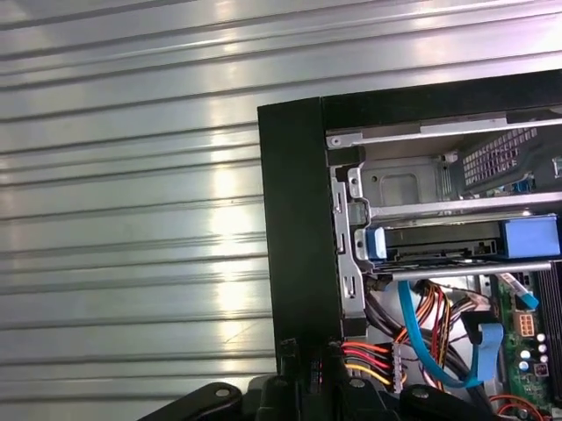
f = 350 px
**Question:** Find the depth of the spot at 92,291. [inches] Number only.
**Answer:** 15.2

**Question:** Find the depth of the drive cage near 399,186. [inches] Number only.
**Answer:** 13.8

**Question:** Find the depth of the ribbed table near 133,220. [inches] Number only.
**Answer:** 15.3

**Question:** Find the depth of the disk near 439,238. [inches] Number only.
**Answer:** 7.8

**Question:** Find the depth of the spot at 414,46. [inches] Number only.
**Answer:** 14.4

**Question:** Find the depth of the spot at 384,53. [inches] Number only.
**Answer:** 14.5

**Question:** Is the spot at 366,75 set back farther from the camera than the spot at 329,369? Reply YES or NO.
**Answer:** YES

